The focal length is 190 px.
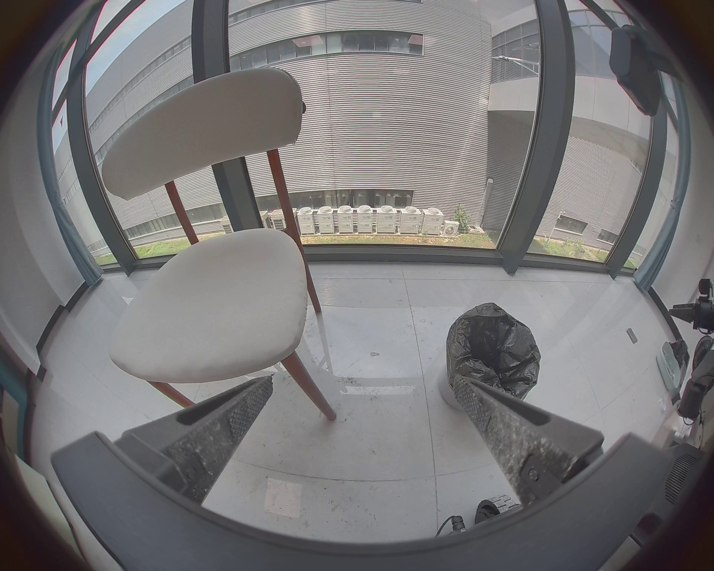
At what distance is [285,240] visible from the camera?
37.1 centimetres

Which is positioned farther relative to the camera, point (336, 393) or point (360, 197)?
point (360, 197)

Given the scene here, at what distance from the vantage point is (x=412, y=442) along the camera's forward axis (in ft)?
1.426

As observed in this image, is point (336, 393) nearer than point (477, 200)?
Yes

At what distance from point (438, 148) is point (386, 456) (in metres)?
1.129

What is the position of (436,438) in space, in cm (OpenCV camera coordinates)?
(22.3, 43.5, 43.7)

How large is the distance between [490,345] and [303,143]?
989 mm

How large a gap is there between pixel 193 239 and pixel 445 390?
879 mm

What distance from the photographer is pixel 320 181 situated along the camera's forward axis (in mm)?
811

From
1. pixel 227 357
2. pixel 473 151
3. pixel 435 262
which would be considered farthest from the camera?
pixel 435 262

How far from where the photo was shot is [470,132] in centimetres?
62.7

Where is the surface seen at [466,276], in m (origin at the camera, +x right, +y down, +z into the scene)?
(0.575, -0.046, 0.934)

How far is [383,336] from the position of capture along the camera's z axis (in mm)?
700

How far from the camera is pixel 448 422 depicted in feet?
1.535

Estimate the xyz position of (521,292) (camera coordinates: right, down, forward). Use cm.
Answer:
(87.8, 3.4, 84.3)

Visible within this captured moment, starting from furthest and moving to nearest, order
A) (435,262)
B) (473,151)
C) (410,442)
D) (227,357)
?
1. (435,262)
2. (473,151)
3. (410,442)
4. (227,357)

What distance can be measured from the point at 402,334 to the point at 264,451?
595mm

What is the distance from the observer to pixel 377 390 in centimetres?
55.4

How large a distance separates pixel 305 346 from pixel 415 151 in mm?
911

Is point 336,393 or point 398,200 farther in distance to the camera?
point 398,200

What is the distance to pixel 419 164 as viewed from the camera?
29.54 inches

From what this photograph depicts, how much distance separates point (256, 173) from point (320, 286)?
62.1 centimetres

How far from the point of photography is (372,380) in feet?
1.901
